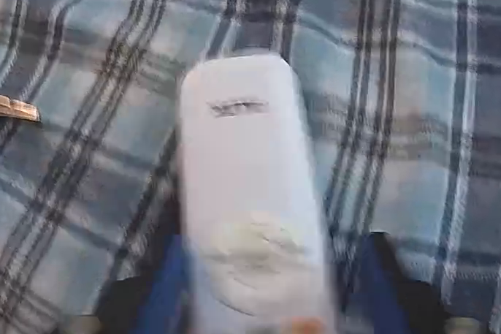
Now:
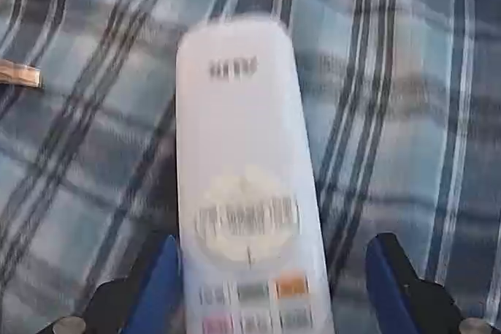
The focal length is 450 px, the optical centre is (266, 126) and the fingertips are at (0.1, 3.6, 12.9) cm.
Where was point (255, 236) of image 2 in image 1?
[263, 280]
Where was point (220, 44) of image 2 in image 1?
[222, 81]
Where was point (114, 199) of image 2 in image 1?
[115, 239]
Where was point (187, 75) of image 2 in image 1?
[189, 111]
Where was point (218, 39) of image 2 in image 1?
[219, 76]
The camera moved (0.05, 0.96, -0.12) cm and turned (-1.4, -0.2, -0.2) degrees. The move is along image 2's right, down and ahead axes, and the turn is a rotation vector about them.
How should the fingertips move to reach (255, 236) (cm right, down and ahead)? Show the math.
In image 1: (263, 280)
Lens distortion: too large to triangulate
Depth ~ 11.1 cm
Right of the camera = (x - centre x) * depth / focal length = (255 - 266) * 11.1 / 450 = -0.3 cm
Down from the camera = (y - centre y) * depth / focal length = (236 - 126) * 11.1 / 450 = 2.7 cm
From the fingertips = (right, down, depth) - fingertips = (-0.3, 2.7, 11.1) - (0.1, 3.6, 12.9) = (-0.4, -0.9, -1.8) cm
Between the fingers? maybe
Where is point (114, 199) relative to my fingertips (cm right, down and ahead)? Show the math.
In image 1: (115, 239)
Lens distortion: too large to triangulate
Depth ~ 14.7 cm
Right of the camera ~ -5.2 cm
Down from the camera ~ 2.5 cm
From the fingertips = (right, down, depth) - fingertips = (-5.2, 2.5, 14.7) - (0.1, 3.6, 12.9) = (-5.3, -1.1, 1.8) cm
Between the fingers? no
